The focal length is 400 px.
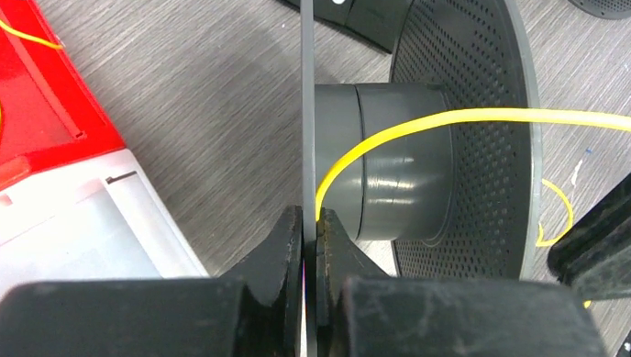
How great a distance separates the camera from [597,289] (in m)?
0.122

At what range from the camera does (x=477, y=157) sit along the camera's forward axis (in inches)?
5.52

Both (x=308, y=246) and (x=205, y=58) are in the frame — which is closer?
(x=308, y=246)

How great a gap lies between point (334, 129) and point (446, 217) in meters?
0.060

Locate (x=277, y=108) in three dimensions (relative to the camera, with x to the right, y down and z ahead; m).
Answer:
(-0.029, -0.053, 0.302)

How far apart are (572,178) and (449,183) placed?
11.89 inches

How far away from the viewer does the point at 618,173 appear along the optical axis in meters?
0.409

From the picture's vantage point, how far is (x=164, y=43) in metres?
0.280

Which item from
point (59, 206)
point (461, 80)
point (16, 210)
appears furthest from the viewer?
point (59, 206)

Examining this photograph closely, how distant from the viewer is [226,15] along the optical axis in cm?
29.5

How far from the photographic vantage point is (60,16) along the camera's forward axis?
261mm

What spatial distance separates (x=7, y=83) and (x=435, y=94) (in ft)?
0.852

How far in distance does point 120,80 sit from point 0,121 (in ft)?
0.244

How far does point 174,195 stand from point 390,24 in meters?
0.222

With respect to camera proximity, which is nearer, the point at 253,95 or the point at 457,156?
the point at 457,156

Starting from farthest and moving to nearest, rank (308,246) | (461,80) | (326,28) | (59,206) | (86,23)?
(326,28) → (86,23) → (59,206) → (461,80) → (308,246)

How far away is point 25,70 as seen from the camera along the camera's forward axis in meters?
0.250

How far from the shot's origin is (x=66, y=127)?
0.217 m

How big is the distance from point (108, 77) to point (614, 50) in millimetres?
494

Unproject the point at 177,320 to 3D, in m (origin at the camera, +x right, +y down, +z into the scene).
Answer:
(-0.011, 0.011, 0.032)

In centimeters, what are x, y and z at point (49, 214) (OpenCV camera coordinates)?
(-15.9, 2.1, 23.5)

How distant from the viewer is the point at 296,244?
0.348 feet

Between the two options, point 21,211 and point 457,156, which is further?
point 21,211
